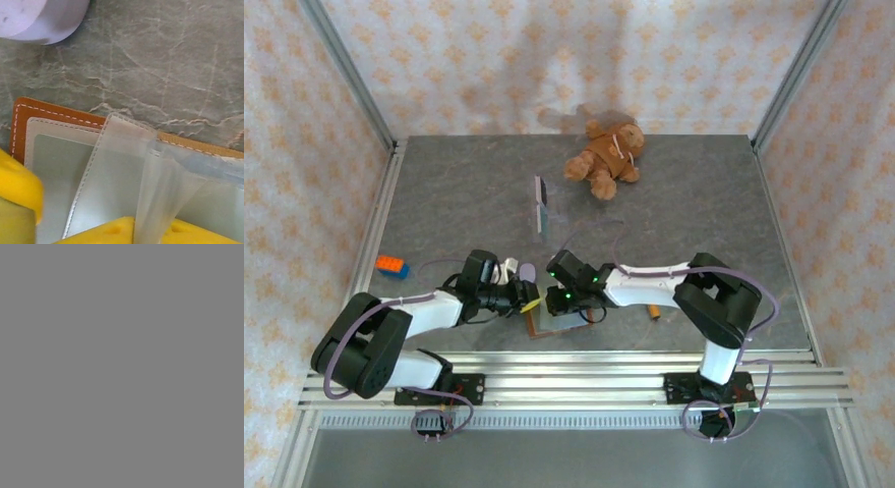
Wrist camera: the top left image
depth at point <13, 221> - 69 millimetres
point <177, 236> distance from viewpoint - 71 millimetres
point <54, 39> z distance from camera - 95 millimetres
depth of point <159, 71> - 89 millimetres
point <230, 30> distance from lens - 78 millimetres
spatial distance point <177, 236> to point <13, 221> - 44 millimetres
